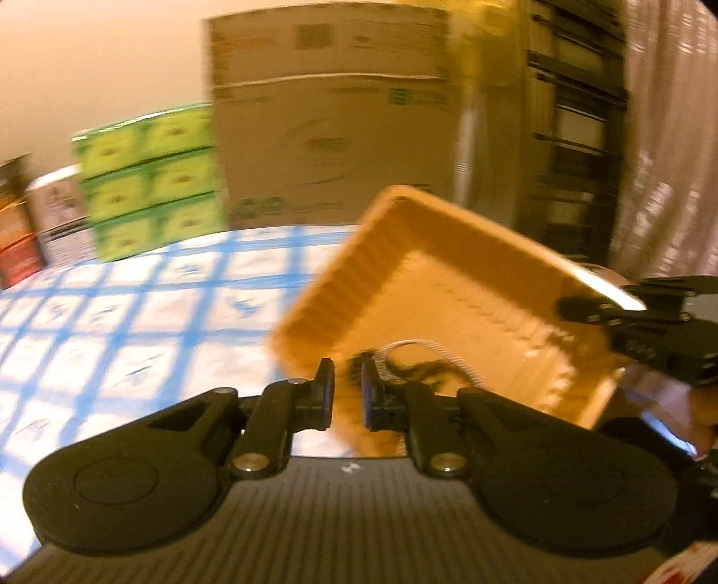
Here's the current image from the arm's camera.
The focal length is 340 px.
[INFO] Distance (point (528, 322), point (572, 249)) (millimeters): 1004
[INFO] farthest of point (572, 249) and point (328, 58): point (572, 249)
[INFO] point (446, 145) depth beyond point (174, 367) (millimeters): 200
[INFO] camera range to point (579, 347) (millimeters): 235
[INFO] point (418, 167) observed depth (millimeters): 550
